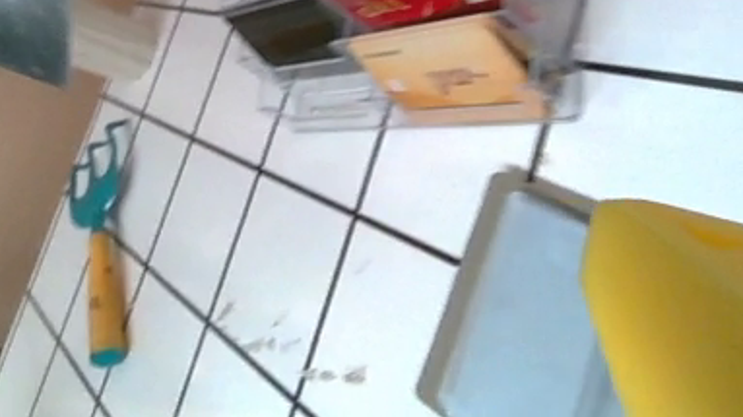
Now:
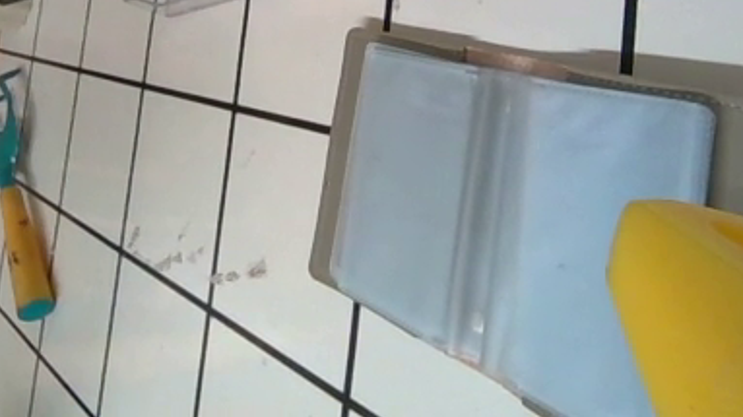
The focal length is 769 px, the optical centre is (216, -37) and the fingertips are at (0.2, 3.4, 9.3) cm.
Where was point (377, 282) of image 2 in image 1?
out of view
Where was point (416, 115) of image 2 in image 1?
[554, 271]
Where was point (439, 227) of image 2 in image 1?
[562, 385]
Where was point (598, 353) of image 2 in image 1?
out of view
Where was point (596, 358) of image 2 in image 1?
out of view
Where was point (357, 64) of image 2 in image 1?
[497, 207]
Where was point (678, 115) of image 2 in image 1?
out of view
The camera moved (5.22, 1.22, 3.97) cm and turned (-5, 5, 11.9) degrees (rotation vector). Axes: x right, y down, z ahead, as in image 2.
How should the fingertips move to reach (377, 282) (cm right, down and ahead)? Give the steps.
Same point in image 1: out of view, so can't triangulate
Estimated depth ≈ 28.0 cm
Right of the camera = (x - centre x) * depth / focal length = (377 - 216) * 28.0 / 769 = 5.9 cm
Down from the camera = (y - centre y) * depth / focal length = (282 - (-37)) * 28.0 / 769 = 11.6 cm
Offset = (right, down, depth) - fingertips = (5.9, 11.6, 28.0) - (0.2, 3.4, 9.3) = (5.7, 8.2, 18.7) cm
Between the fingers? no
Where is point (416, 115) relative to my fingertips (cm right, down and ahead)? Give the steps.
Same point in image 1: (554, 271)
Lens distortion: small
Without the rotation = (554, 271) rotated by (5, -5, -11.9) degrees = (515, 123)
Parallax in x = 515 - 416 = 99 px
Pixels from centre = 515 - 216 = 299 px
Depth = (focal length * move right - pixels from centre * move ahead) / parallax = (769 * 5.22 - 299 * 3.97) / 99 = (4014.18 - 1187.03) / 99 = 2827.15 / 99 = 28.6 cm
Right of the camera = (x - centre x) * depth / focal length = (416 - 216) * 28.6 / 769 = 7.4 cm
Down from the camera = (y - centre y) * depth / focal length = (115 - (-37)) * 28.6 / 769 = 5.7 cm
Offset = (right, down, depth) - fingertips = (7.4, 5.7, 28.6) - (0.2, 3.4, 9.3) = (7.2, 2.3, 19.3) cm
Between the fingers? no
